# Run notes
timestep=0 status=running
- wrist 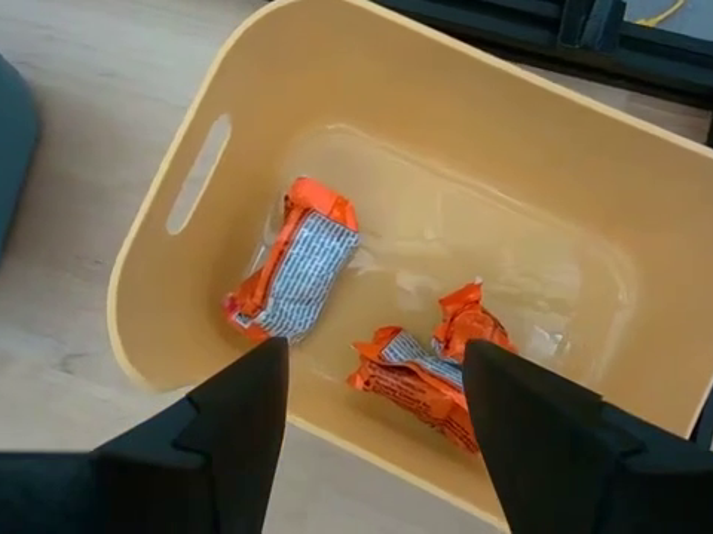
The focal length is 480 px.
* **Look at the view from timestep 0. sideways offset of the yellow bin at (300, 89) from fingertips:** Left by 2.5 cm.
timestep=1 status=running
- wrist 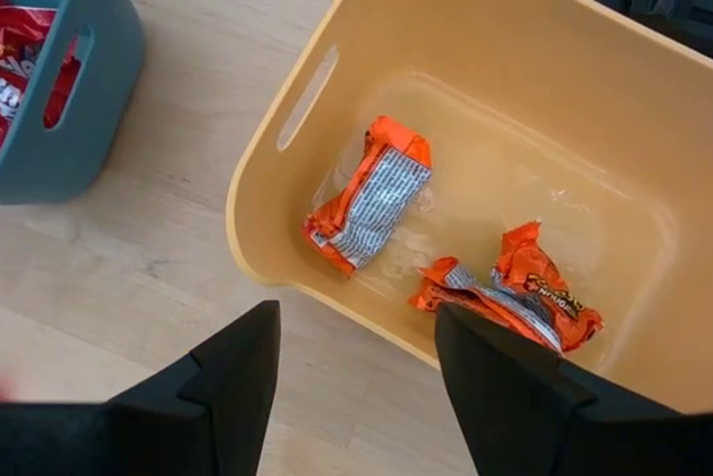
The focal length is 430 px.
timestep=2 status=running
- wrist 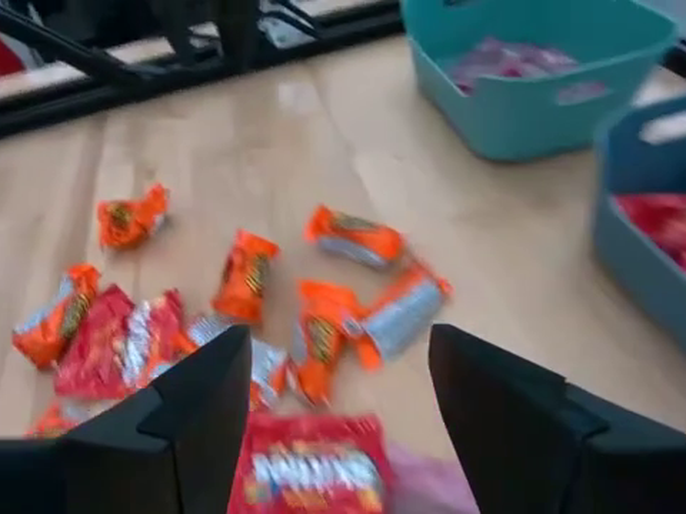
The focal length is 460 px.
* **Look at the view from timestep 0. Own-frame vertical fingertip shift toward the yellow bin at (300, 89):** Up.
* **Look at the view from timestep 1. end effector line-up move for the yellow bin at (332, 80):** Left by 0.6 cm / up by 5.6 cm.
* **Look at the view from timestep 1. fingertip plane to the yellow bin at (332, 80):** 9.9 cm.
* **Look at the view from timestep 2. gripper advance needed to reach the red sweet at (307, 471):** 7.8 cm.
